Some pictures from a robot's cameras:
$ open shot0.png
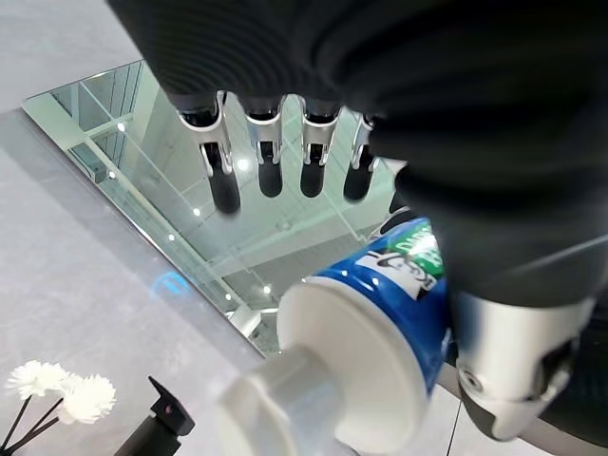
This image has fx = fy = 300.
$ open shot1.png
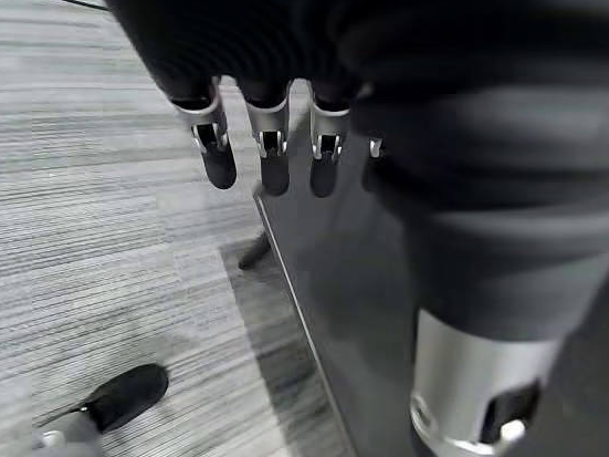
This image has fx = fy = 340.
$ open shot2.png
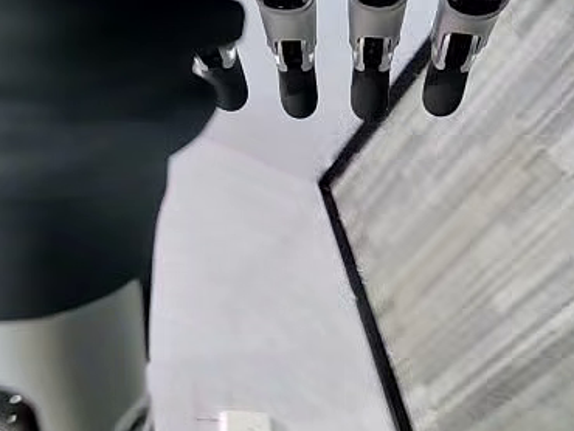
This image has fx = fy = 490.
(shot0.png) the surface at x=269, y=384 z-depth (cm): 8
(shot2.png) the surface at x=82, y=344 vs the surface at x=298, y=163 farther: surface at x=298, y=163
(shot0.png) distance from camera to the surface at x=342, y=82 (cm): 6
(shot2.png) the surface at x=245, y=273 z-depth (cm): 105
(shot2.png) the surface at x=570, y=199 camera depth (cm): 79
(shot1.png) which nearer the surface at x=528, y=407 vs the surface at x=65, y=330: surface at x=528, y=407
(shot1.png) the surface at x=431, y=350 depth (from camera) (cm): 10
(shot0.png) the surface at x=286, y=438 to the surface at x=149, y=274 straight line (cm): 45
